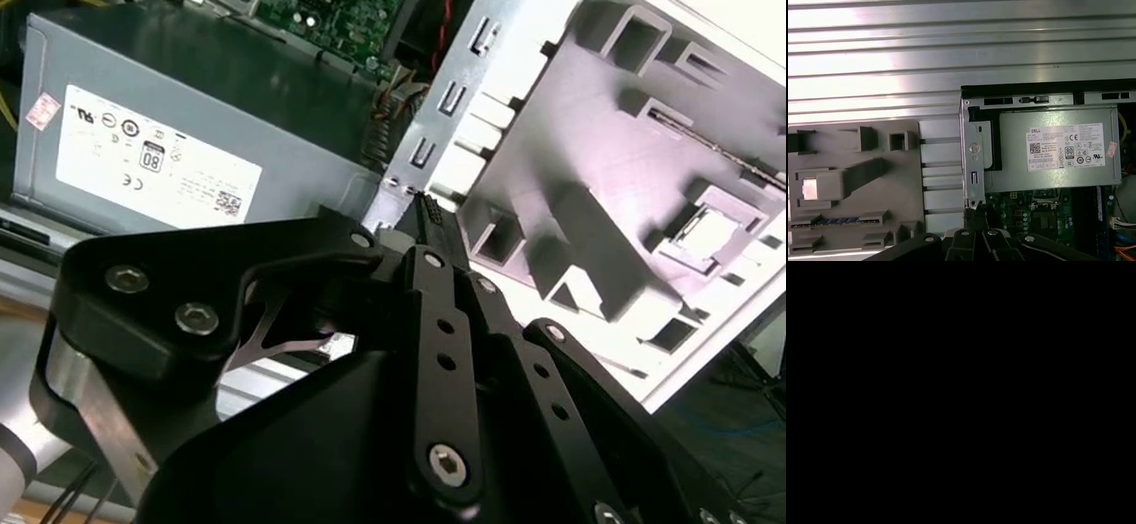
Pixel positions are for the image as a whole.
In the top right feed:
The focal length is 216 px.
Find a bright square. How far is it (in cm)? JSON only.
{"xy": [810, 188], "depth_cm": 34.1}
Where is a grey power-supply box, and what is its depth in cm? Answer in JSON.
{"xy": [1055, 149], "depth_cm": 21.0}
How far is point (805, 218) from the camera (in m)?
0.342
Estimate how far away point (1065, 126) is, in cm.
21.0
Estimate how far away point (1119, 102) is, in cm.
20.4
